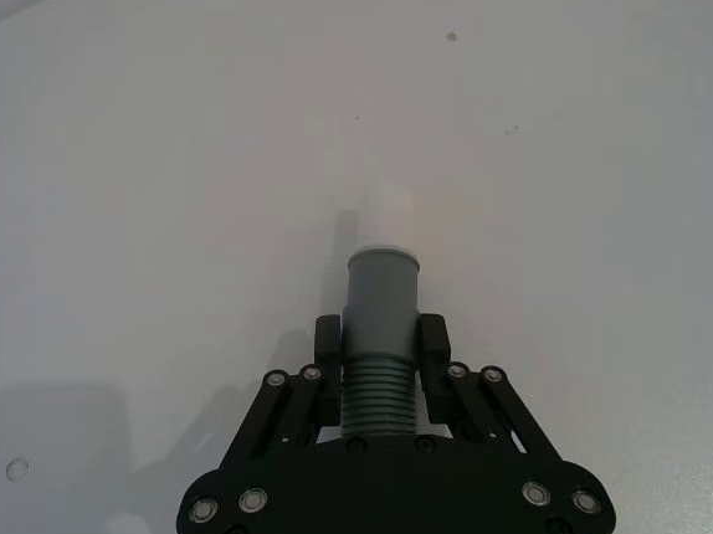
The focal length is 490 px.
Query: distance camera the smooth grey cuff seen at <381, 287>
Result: Roughly 16.8 cm from the viewpoint.
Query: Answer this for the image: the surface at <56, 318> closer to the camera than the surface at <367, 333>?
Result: nope
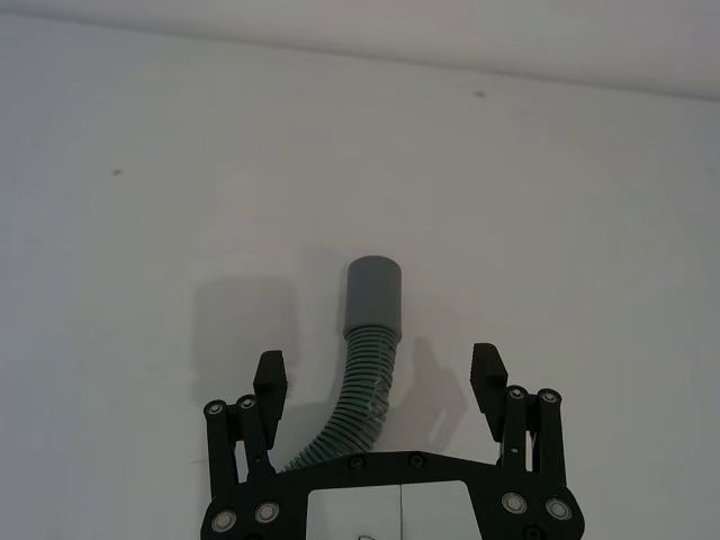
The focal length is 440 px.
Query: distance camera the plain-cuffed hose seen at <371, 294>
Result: Roughly 21.3 cm from the viewpoint.
